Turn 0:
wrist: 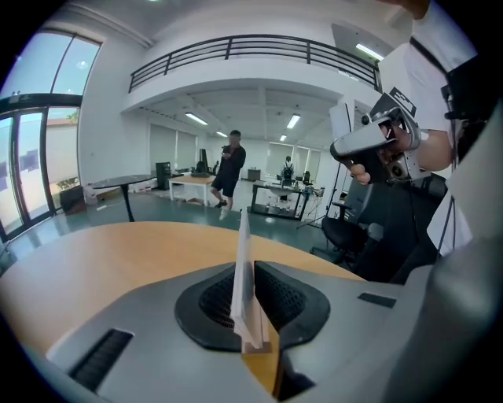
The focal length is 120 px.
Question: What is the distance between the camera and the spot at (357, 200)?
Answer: 1.30 m

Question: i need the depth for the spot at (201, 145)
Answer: 5.66 m

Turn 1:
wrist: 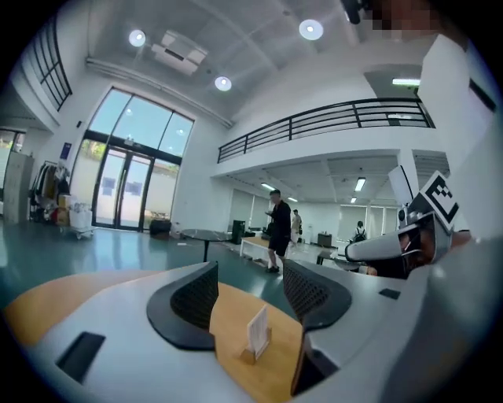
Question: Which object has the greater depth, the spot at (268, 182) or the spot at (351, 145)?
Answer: the spot at (268, 182)

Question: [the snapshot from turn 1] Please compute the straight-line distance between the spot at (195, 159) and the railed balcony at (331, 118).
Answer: 4.18 m

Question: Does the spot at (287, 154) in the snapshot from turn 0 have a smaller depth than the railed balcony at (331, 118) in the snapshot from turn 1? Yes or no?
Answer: no

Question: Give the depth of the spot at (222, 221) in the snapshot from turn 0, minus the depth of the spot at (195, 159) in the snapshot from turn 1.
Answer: -2.10 m

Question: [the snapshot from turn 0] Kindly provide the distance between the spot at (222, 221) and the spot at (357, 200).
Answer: 1.98 m

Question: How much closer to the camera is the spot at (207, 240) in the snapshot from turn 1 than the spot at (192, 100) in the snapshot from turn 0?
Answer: 0.92 m

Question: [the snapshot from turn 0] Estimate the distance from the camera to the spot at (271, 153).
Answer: 5.73 m

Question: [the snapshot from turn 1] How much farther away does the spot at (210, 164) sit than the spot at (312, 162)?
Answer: 1.74 m

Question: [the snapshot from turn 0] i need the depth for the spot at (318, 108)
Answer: 2.21 m

